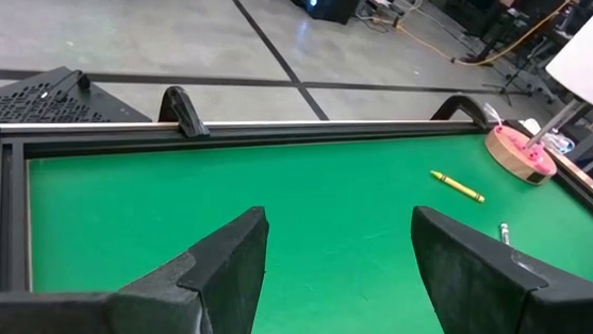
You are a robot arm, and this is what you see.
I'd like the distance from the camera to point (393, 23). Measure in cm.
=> 218.1 cm
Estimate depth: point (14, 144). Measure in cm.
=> 23.2 cm
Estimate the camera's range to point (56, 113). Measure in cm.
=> 50.9 cm
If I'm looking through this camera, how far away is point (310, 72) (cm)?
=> 149.4 cm
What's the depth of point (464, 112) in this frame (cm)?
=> 61.7 cm
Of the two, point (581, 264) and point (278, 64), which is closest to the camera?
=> Point (581, 264)
